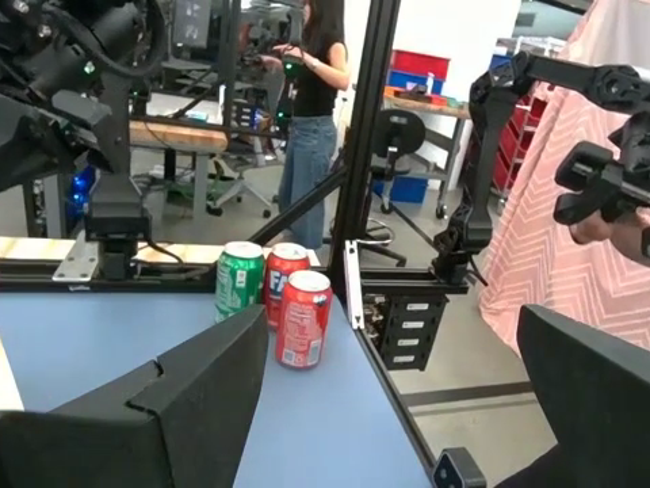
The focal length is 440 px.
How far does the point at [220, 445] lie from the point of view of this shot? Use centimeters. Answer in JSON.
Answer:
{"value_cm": 8.0}
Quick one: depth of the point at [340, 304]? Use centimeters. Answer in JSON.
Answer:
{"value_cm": 76.9}
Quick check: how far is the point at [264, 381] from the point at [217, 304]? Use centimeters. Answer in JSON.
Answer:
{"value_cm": 13.6}
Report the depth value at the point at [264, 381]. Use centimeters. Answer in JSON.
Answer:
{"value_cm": 57.6}
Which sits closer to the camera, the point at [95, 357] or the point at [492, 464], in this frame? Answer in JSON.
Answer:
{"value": "point at [95, 357]"}
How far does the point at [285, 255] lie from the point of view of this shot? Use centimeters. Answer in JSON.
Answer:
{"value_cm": 63.4}
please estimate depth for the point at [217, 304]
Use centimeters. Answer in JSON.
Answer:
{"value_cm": 64.2}
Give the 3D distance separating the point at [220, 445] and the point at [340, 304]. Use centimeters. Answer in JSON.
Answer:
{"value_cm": 69.5}
